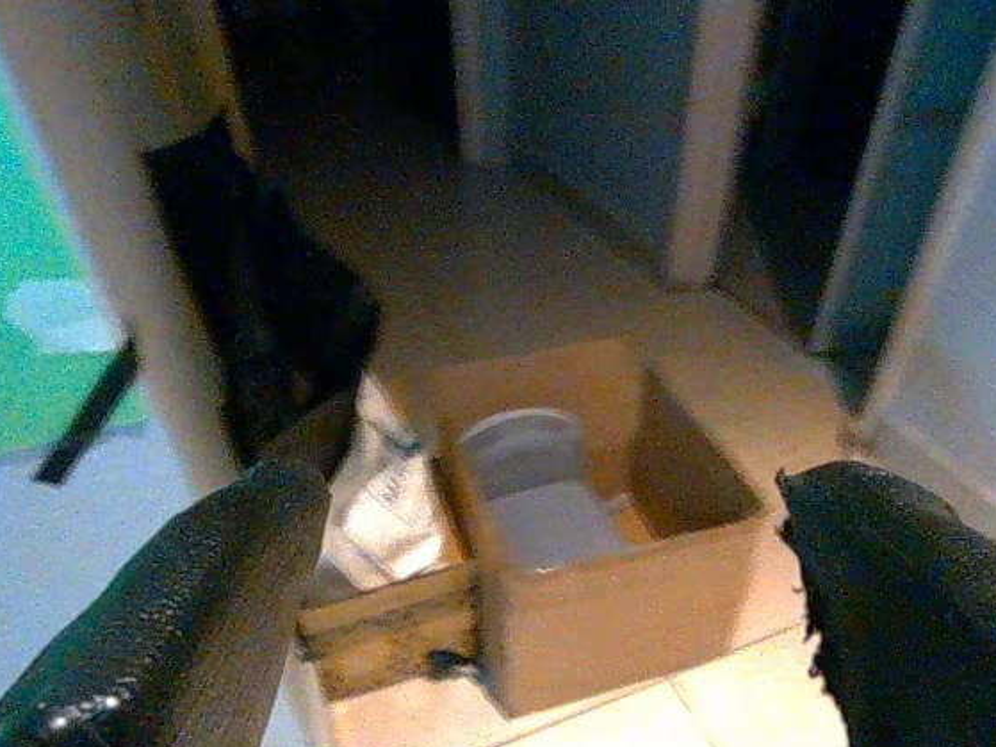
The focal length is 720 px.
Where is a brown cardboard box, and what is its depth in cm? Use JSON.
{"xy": [574, 632], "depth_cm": 78.7}
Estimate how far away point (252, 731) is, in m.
0.074
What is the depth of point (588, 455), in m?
1.037
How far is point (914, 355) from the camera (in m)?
1.017
